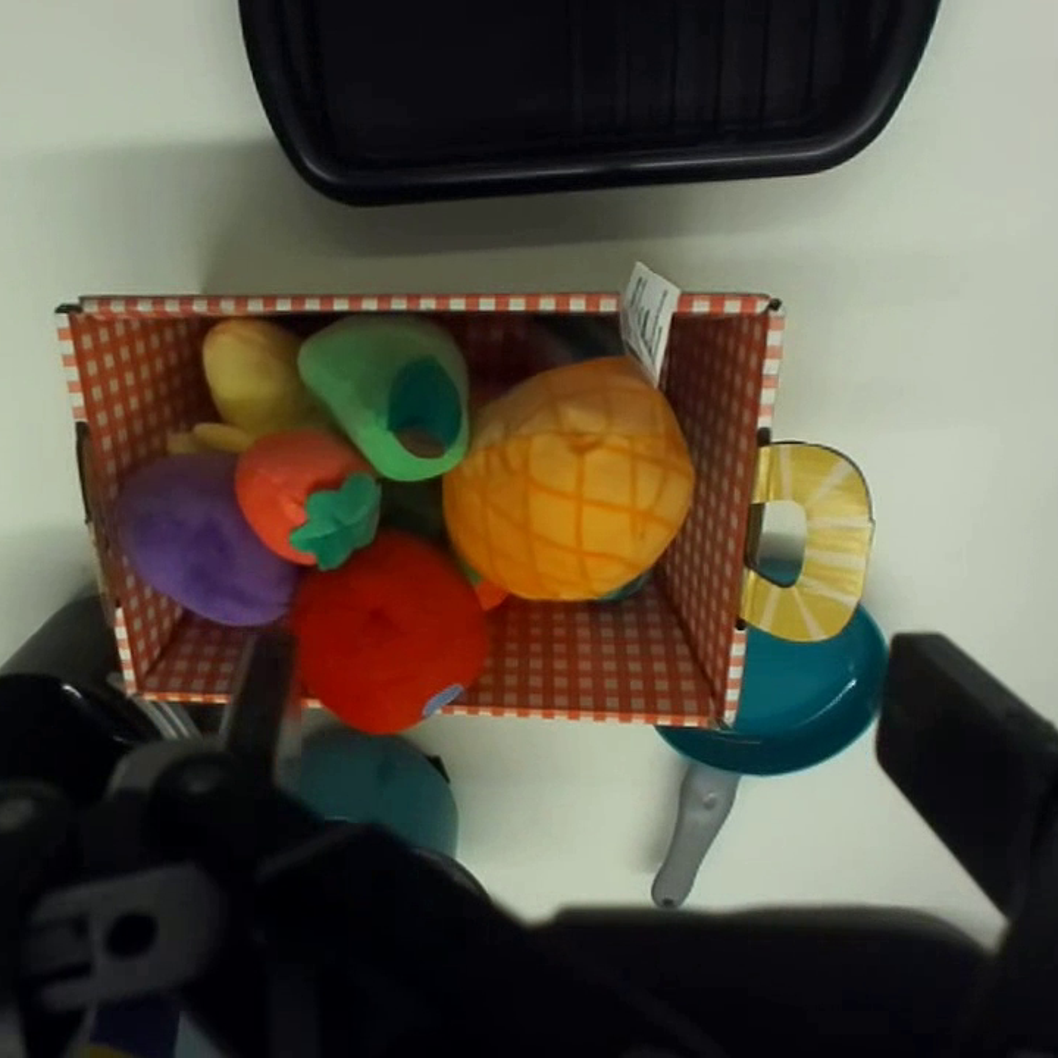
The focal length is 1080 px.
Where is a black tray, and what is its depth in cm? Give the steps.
Location: (434, 97)
Endpoints: (263, 102), (897, 102)
Size in pixels = 897 - 263 = 634 px
Actual size: about 24.5 cm
Depth = focal length * actual size / size in pixels = 1080 * 24.5 / 634 = 41.7 cm
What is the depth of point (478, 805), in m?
0.607
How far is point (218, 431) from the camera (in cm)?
45.4
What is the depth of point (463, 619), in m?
0.421
